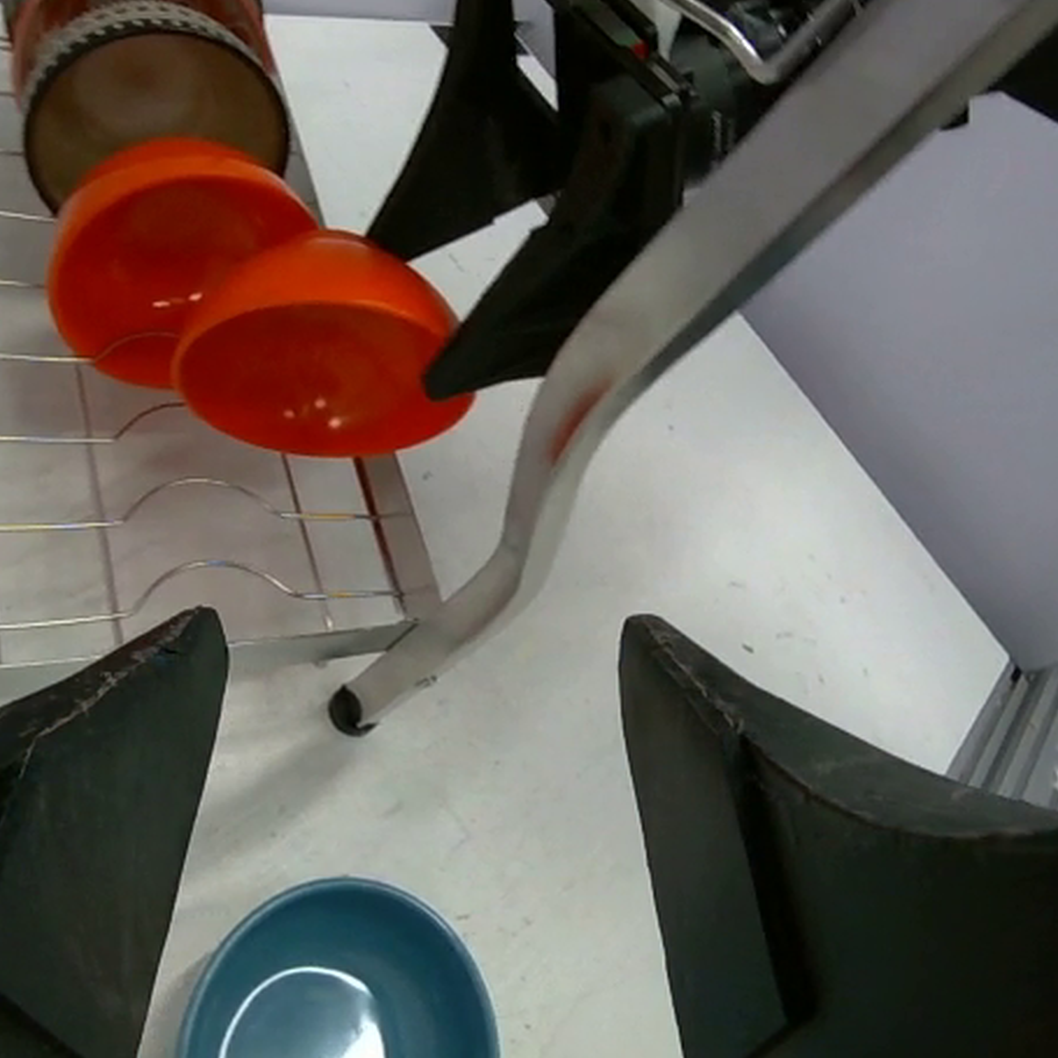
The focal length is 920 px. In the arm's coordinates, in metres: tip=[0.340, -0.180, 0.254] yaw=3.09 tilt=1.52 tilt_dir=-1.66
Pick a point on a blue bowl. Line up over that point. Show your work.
Blue bowl: pixel (333, 989)
Spot straight below the gripper: (96, 922)
Error right in the image: about 0.089 m
Error up in the image: about -0.014 m
Image right, in the arm's axes = (cos(yaw), sin(yaw)) = (cos(3.09), sin(3.09)) = (-0.999, 0.052)
Image up, in the arm's axes = (-sin(yaw), cos(yaw)) = (-0.052, -0.999)
Move = error right * image right + error up * image up = 0.089 * (-0.999, 0.052) + (-0.014) * (-0.052, -0.999) = (-0.088, 0.019) m
New position = tip + move = (0.340, -0.180) + (-0.088, 0.019) = (0.252, -0.161) m
Distance to move = sqrt((-0.088)^2 + 0.019^2) = 0.090 m
Lined up before the move (within 0.02 m)? 0.090 >= 0.02, so no
